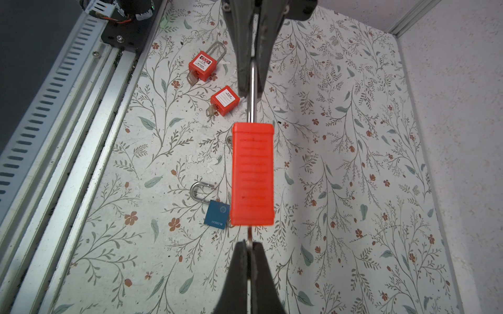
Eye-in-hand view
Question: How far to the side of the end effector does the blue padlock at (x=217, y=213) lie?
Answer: left: 5.0 centimetres

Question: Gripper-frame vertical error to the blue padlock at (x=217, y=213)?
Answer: down: 12.6 centimetres

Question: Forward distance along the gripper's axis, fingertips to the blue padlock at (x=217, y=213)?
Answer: 15.3 centimetres

